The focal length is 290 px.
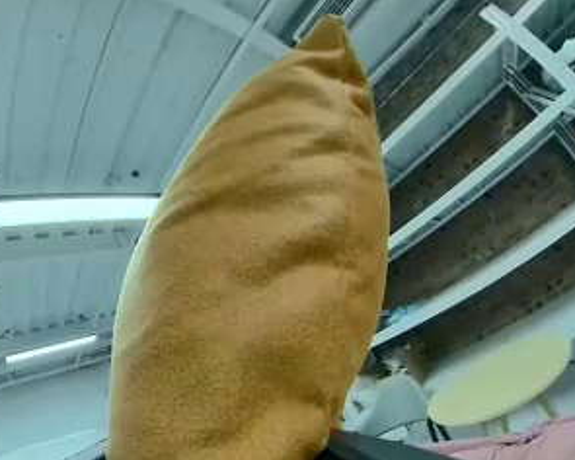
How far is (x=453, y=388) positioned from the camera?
3.495 feet

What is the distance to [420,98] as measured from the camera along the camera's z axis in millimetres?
2071

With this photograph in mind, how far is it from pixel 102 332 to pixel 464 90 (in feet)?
14.94

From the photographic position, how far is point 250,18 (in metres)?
1.62

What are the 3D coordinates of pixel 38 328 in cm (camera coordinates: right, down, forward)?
(-316.5, 116.7, 273.6)

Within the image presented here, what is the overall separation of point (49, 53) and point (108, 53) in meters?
0.30

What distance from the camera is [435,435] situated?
1.04 m

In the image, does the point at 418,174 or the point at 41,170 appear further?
the point at 418,174

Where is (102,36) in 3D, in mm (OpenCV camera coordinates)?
(-862, -1034, 1201)

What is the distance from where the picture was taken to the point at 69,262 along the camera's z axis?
90.26 inches

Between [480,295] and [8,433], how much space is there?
6.07 meters

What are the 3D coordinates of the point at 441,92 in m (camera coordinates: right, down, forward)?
(0.784, -0.700, 1.429)

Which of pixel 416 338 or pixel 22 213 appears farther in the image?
pixel 416 338

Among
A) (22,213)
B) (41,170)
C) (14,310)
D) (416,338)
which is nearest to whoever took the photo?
(22,213)

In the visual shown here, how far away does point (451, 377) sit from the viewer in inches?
60.88

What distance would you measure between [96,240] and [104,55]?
1.53 metres

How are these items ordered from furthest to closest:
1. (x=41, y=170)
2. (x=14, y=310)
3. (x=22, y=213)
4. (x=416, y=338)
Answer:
(x=14, y=310), (x=416, y=338), (x=41, y=170), (x=22, y=213)

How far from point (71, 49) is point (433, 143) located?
2182mm

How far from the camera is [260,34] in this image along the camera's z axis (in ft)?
5.21

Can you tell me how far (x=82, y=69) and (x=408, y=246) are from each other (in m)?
2.29

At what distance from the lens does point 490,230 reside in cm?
180.8

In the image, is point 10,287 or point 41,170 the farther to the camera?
point 10,287

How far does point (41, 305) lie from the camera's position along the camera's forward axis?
2.47 metres
